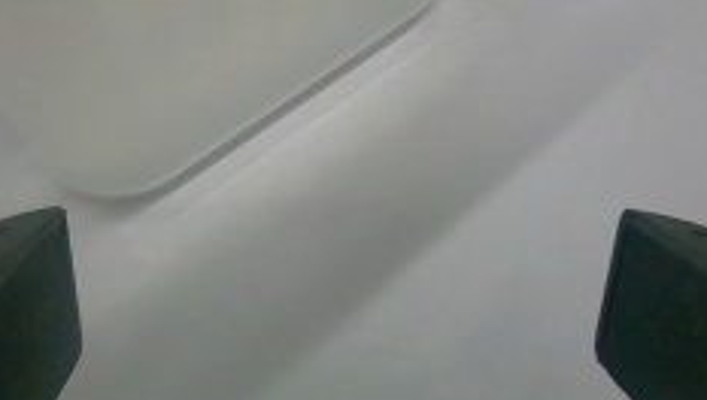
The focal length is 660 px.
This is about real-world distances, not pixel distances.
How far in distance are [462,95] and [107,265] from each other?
0.355ft

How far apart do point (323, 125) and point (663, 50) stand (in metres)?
0.102

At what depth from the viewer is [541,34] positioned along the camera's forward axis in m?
0.209

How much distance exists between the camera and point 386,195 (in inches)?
6.80

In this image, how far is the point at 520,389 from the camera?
0.142m

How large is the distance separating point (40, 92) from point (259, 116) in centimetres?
6.0

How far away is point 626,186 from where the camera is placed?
17.5 cm

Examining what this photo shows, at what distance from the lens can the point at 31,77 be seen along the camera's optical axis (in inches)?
4.92

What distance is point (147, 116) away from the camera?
146 mm

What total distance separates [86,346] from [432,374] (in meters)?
0.079

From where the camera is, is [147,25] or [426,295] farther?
[426,295]

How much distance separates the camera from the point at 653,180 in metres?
0.176

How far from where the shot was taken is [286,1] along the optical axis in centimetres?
15.4

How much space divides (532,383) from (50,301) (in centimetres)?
10.1

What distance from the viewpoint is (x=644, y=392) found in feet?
0.302

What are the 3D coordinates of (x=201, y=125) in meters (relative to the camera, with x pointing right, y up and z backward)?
(-0.037, 0.018, -0.161)

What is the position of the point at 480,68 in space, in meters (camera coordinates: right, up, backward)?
(0.036, 0.038, -0.200)

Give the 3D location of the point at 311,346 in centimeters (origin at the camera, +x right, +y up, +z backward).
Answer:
(-1.0, -3.4, -14.7)

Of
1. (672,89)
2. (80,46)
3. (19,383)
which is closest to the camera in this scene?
(19,383)

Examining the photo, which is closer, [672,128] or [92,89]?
[92,89]

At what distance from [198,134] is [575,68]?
111 millimetres

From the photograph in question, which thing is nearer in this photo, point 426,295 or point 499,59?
point 426,295

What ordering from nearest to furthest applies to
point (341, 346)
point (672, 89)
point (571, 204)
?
point (341, 346) → point (571, 204) → point (672, 89)
